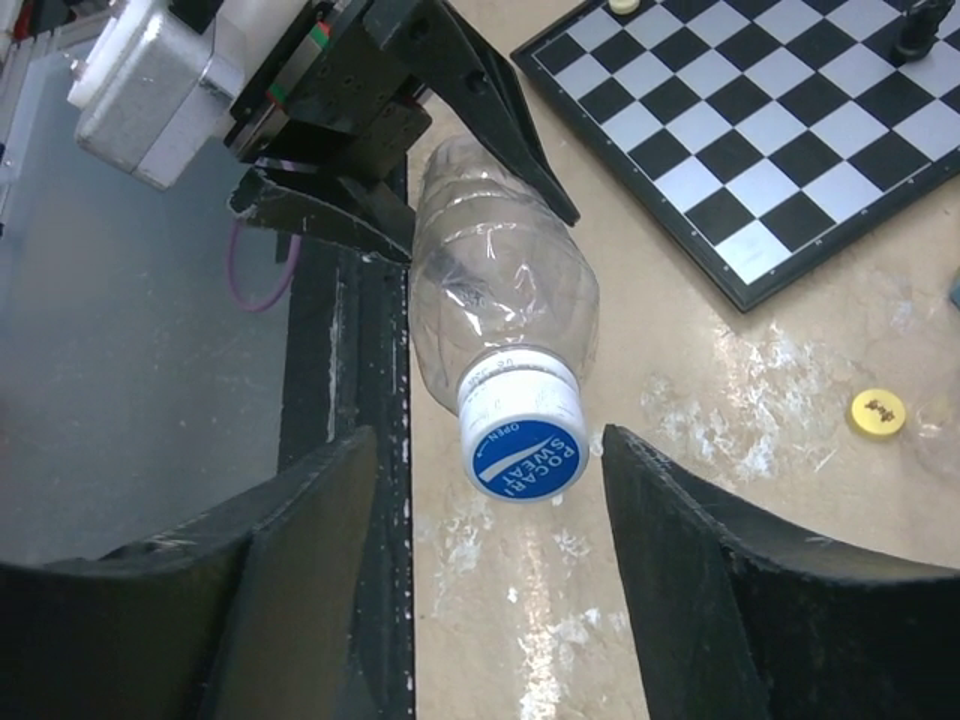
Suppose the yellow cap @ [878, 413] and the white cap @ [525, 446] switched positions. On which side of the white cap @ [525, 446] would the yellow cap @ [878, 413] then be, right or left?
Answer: left
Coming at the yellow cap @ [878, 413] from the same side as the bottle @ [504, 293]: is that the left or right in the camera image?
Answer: left
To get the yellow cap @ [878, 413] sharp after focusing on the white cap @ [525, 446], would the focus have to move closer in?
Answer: no
